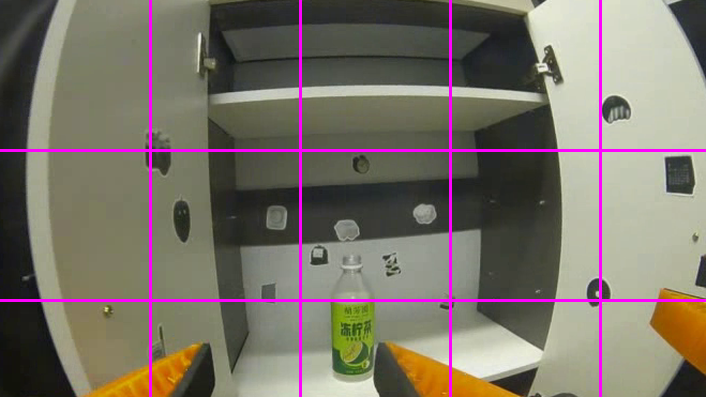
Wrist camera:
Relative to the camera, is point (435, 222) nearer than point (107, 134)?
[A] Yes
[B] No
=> B
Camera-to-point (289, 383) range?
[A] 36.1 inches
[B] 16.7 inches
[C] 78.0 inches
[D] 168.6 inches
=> B
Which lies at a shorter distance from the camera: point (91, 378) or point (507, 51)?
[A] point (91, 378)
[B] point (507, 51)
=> A
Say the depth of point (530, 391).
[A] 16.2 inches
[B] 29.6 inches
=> A
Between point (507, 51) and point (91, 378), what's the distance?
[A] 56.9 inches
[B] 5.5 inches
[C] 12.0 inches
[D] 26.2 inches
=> D
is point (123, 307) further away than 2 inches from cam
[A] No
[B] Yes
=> B
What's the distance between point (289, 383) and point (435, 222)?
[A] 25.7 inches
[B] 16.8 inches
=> B
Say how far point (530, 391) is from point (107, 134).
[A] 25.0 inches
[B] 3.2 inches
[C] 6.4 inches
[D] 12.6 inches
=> A
